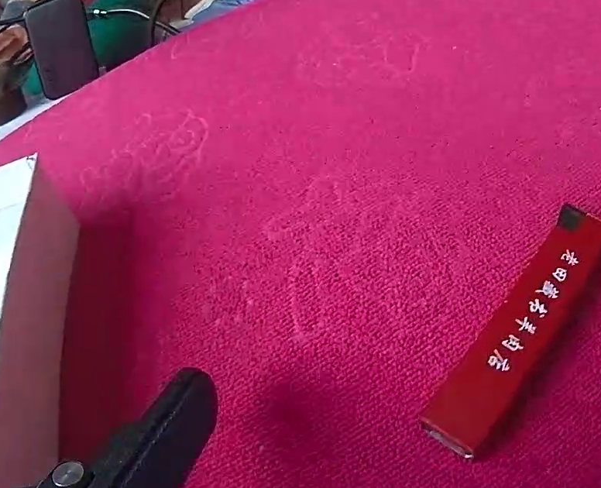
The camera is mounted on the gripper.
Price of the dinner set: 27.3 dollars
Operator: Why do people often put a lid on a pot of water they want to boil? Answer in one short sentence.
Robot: A lid keeps the heat in so the water boils faster.
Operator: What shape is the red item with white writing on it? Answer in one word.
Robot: Rectangular
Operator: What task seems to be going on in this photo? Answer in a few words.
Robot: Handling items on a table
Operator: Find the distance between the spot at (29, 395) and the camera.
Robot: The spot at (29, 395) sits 122 millimetres from the camera.
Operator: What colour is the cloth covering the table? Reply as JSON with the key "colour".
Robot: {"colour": "pink"}
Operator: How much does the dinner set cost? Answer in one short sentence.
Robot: The dinner set costs 27.3 dollars.
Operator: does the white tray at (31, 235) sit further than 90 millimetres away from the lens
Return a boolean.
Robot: true
